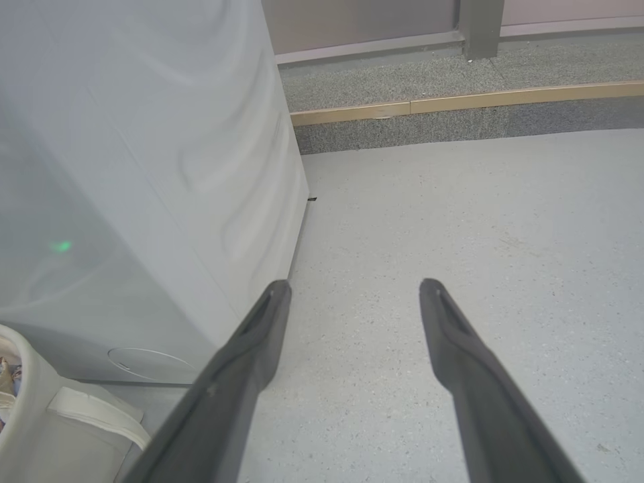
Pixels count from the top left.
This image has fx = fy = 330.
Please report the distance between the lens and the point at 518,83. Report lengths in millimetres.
About 757 millimetres.

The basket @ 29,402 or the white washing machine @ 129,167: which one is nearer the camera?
The white washing machine.

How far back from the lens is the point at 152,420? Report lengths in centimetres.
About 46.7 centimetres.

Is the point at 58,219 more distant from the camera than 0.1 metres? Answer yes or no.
Yes.

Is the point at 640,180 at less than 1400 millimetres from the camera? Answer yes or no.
Yes.

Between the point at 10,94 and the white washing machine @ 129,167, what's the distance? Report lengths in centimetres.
About 8.5 centimetres.

